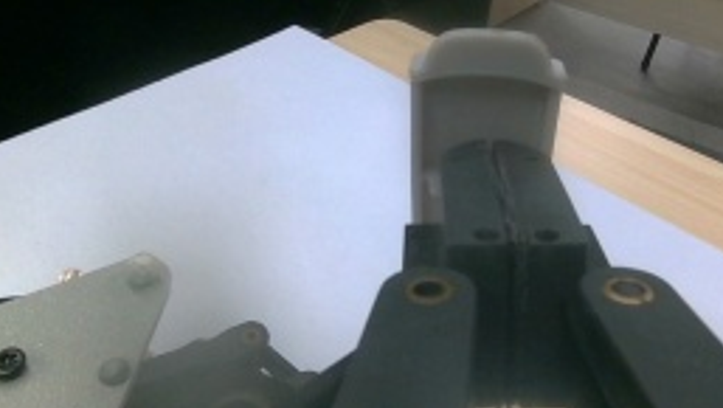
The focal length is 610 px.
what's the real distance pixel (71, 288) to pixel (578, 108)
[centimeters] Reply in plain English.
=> Measured point to point, pixel (71, 288) and pixel (578, 108) are 40.2 centimeters apart.
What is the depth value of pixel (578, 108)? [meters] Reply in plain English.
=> The range from the camera to pixel (578, 108) is 0.442 meters.
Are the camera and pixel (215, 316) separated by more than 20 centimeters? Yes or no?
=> Yes
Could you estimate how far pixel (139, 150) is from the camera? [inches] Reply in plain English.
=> The z-distance from the camera to pixel (139, 150) is 15.9 inches.
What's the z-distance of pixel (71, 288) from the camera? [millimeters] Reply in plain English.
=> Along the camera's viewing axis, pixel (71, 288) is 110 millimeters out.
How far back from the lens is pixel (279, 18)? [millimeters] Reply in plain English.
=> In this image, the depth of pixel (279, 18) is roughly 925 millimeters.
